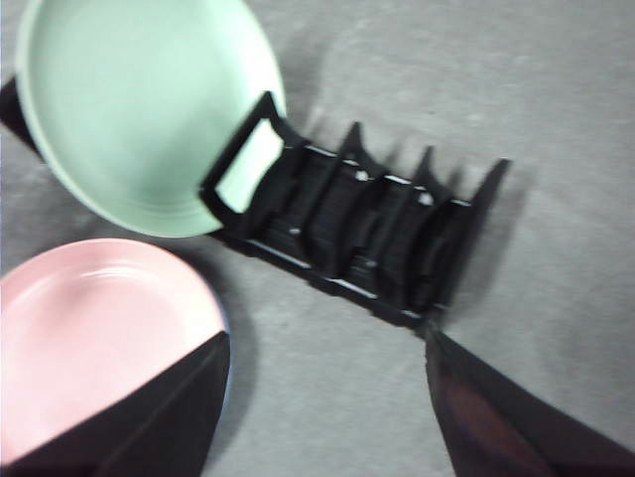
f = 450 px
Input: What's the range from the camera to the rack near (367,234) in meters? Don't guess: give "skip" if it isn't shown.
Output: Approximately 0.355m
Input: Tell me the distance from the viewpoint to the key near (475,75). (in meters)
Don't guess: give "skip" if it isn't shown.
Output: skip
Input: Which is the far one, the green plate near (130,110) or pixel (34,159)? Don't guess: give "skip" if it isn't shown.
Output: Pixel (34,159)
